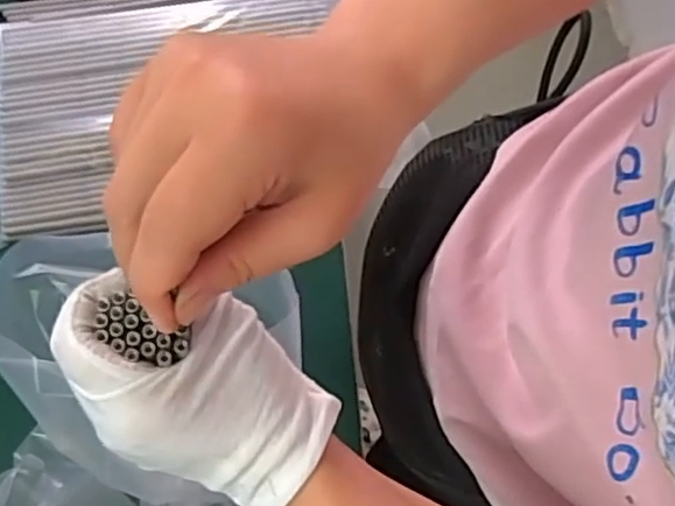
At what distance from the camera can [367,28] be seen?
0.836ft

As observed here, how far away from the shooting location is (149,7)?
58.8 cm

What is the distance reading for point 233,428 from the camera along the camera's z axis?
264 millimetres

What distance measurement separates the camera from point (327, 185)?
227 millimetres

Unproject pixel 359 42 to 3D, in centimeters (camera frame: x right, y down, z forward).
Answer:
(0.5, -6.6, 25.0)

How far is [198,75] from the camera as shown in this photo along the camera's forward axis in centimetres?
21.2

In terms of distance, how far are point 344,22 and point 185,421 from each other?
0.479 feet

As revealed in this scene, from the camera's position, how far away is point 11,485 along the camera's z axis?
1.463 feet

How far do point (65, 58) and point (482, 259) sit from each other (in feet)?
1.170

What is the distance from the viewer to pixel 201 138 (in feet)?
0.670

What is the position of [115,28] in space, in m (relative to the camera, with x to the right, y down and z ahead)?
(-0.175, -0.172, 0.577)

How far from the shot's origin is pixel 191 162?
205mm

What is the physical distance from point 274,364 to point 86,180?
30.7cm

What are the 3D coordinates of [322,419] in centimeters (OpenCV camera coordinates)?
(-0.7, 6.5, 28.2)

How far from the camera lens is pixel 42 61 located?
21.97 inches
